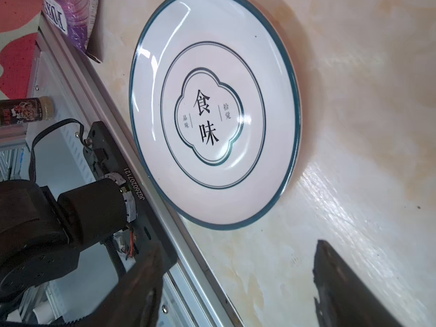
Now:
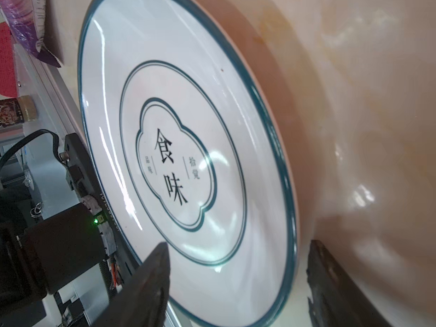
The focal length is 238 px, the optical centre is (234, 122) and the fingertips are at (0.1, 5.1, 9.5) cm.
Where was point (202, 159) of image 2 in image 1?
[234, 103]
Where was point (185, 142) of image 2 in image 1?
[221, 93]
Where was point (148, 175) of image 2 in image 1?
[183, 130]
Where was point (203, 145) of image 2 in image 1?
[236, 93]
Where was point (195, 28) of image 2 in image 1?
[243, 12]
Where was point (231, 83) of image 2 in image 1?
[263, 43]
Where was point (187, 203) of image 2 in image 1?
[218, 141]
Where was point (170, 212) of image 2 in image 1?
[200, 155]
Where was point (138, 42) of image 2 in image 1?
[190, 29]
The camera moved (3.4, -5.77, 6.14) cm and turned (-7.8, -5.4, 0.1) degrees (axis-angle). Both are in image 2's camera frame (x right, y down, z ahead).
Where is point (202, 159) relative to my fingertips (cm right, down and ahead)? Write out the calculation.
Match in image 1: (234, 103)
Lens distortion: small
With the camera's turn undone = (234, 103) rotated by (7.8, 5.4, -0.1) degrees = (257, 70)
Disparity in y = 70 - 159 = -89 px
Pixels from centre = 70 - 122 = -52 px
Depth = (focal length * move down - pixels from centre * move ahead) / disparity = (238 * (-5.77) - (-52) * 6.14) / (-89) = (-1373.26 - (-319.28)) / (-89) = -1053.98 / (-89) = 11.8 cm
Right of the camera = (x - centre x) * depth / focal length = (202 - 234) * 11.8 / 238 = -1.6 cm
Down from the camera = (y - centre y) * depth / focal length = (159 - 122) * 11.8 / 238 = 1.8 cm
From the fingertips = (right, down, depth) - fingertips = (-1.6, 1.8, 11.8) - (0.1, 5.1, 9.5) = (-1.7, -3.3, 2.3) cm
Between the fingers? no
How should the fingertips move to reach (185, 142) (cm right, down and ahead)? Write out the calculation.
Match in image 1: (221, 93)
Lens distortion: small
With the camera's turn undone = (221, 93) rotated by (7.8, 5.4, -0.1) degrees = (243, 59)
Disparity in y = 59 - 142 = -83 px
Pixels from centre = 59 - 122 = -63 px
Depth = (focal length * move down - pixels from centre * move ahead) / disparity = (238 * (-5.77) - (-63) * 6.14) / (-83) = (-1373.26 - (-386.82)) / (-83) = -986.44 / (-83) = 11.9 cm
Right of the camera = (x - centre x) * depth / focal length = (185 - 234) * 11.9 / 238 = -2.5 cm
Down from the camera = (y - centre y) * depth / focal length = (142 - 122) * 11.9 / 238 = 1.0 cm
From the fingertips = (right, down, depth) - fingertips = (-2.5, 1.0, 11.9) - (0.1, 5.1, 9.5) = (-2.6, -4.1, 2.4) cm
Between the fingers? no
